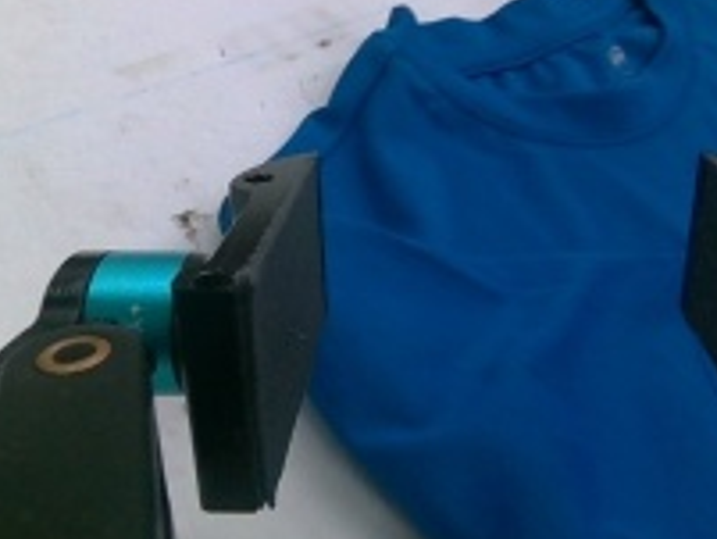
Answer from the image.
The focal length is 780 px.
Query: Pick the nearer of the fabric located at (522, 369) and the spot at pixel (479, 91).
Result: fabric located at (522, 369)
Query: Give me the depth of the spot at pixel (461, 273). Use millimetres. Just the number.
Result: 173
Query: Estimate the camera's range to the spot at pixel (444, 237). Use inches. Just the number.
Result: 7.2
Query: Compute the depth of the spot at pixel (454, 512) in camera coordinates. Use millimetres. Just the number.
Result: 136
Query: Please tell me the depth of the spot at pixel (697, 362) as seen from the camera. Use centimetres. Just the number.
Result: 17.9
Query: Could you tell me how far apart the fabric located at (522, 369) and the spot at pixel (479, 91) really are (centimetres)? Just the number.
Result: 8.5
